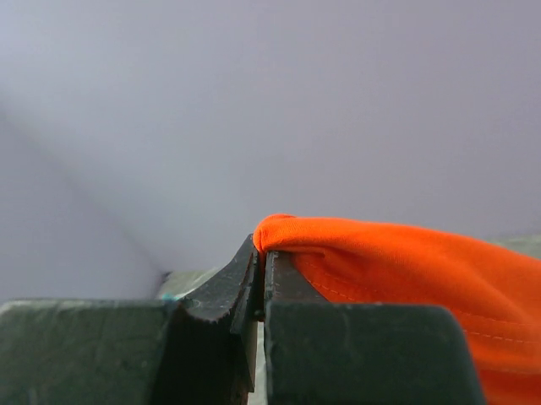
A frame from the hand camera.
the surface at (255, 251) camera range = 12.0 cm
far object the surface at (277, 33) vs the surface at (160, 96) = the surface at (160, 96)
the surface at (306, 108) distance from viewpoint = 62.4 cm
lens-to-surface at (49, 20) distance = 61.3 cm
estimated depth of the surface at (194, 32) = 57.1 cm
camera range to the surface at (266, 80) = 60.3 cm
